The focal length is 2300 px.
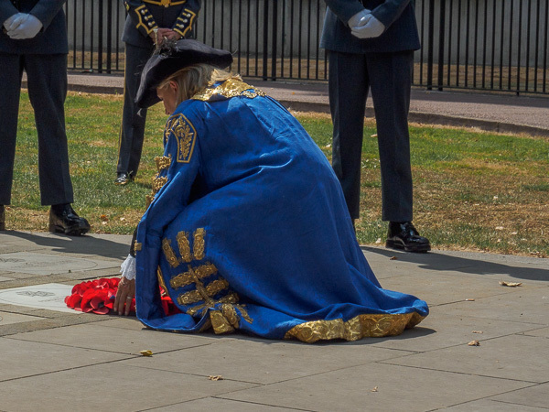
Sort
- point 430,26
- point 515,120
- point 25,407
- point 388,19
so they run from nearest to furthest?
point 25,407 < point 388,19 < point 515,120 < point 430,26

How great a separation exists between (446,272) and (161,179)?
3.10 metres

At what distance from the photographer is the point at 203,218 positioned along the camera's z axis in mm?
9883

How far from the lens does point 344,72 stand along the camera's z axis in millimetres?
14531

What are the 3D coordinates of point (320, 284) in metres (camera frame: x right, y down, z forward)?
(0.20, 0.34, 9.86)

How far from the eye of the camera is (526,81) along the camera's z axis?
35969mm

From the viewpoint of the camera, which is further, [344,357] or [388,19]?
[388,19]

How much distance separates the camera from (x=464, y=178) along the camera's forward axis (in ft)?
70.6

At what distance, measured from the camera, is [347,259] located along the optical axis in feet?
33.6

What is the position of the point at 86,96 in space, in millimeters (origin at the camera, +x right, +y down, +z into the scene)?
(-2672, -1554, 32656)

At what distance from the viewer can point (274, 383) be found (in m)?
7.89

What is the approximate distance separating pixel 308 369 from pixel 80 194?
34.9 ft

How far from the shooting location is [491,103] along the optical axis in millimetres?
33187

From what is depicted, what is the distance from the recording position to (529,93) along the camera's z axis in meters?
36.9

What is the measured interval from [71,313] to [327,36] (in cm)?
488

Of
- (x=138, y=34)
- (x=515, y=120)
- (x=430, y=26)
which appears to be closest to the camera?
(x=138, y=34)

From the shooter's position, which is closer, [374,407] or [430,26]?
[374,407]

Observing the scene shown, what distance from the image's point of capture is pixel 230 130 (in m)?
10.1

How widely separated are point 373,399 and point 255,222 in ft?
8.04

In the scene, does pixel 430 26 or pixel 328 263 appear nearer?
pixel 328 263

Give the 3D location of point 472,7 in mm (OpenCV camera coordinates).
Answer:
(4172, -4172, 48406)

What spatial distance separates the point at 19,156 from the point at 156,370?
15.0 meters

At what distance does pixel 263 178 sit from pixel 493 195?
9.94m
